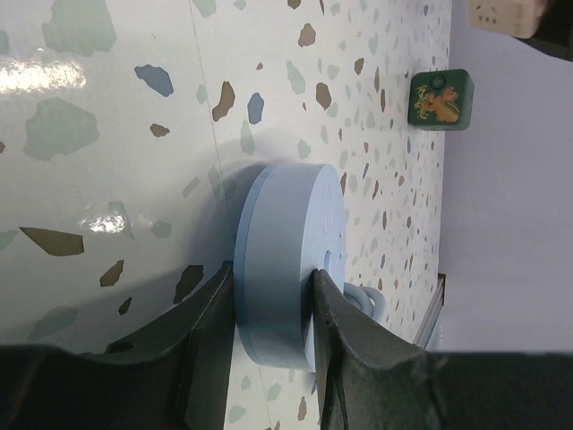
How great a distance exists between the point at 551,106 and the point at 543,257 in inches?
10.09

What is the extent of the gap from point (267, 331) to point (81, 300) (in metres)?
0.07

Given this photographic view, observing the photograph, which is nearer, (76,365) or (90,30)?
(76,365)

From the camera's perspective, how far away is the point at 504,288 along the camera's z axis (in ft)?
2.16

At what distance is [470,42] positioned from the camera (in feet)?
1.75

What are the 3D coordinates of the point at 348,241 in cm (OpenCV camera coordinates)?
(4.7, 2.0, 29.2)

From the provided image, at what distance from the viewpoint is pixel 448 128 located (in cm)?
36.8

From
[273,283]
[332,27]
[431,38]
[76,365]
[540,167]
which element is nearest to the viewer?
[76,365]

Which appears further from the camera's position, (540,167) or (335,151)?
(540,167)

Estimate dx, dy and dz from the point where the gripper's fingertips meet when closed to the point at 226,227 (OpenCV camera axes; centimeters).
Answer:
(-2.3, -2.0, 1.9)

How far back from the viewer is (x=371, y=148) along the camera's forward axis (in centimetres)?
30.7

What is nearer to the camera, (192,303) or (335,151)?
(192,303)

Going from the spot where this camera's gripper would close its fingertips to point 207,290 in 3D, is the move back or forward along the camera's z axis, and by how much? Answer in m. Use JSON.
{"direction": "back", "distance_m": 0.034}

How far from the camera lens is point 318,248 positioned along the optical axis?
151 mm

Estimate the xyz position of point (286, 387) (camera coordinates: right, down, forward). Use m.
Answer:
(-0.004, 0.114, 0.234)

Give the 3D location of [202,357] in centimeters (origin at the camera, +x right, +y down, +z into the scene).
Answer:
(-2.2, 3.5, 8.6)

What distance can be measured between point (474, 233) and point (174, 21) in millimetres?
651

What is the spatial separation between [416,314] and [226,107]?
506 millimetres

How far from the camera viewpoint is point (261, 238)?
13.3 centimetres

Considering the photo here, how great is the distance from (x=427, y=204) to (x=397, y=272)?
0.480ft

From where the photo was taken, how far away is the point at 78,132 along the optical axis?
10.6 centimetres

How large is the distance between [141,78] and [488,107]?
58.3 cm

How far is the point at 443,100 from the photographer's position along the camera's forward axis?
36.1 cm

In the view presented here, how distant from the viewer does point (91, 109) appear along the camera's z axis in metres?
0.11

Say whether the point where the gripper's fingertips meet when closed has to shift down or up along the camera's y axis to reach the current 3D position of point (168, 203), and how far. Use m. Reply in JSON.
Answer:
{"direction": "up", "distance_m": 0.030}

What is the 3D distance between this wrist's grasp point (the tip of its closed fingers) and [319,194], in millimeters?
40

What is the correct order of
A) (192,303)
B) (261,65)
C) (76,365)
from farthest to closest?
(261,65)
(192,303)
(76,365)
